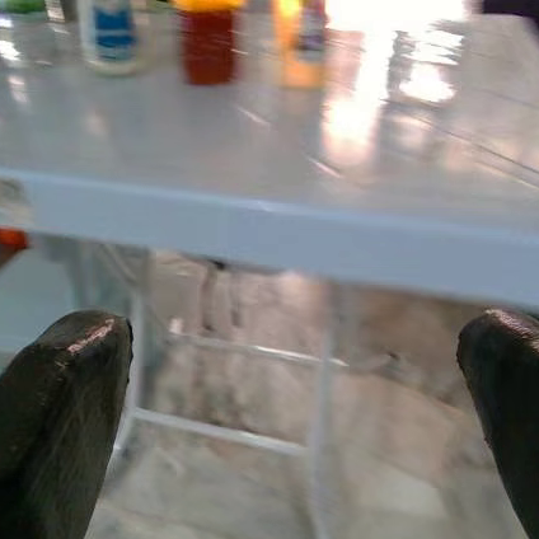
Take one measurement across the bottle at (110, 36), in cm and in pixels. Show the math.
Actual size ≈ 5.9 cm
Opposite edges: (80, 39), (136, 35)
Size in the image = sqrt((136 - 80)^2 + (39 - 35)^2) = 56 px
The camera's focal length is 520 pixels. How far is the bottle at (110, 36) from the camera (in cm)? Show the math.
Distance from the camera = focal length * actual size / size in the image = 520 * 5.9 / 56 = 54.8 cm
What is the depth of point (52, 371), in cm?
7.0
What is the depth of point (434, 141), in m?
0.37
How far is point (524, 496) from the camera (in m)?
0.08
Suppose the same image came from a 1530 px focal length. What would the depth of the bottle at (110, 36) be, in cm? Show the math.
Distance from the camera = focal length * actual size / size in the image = 1530 * 5.9 / 56 = 161.2 cm
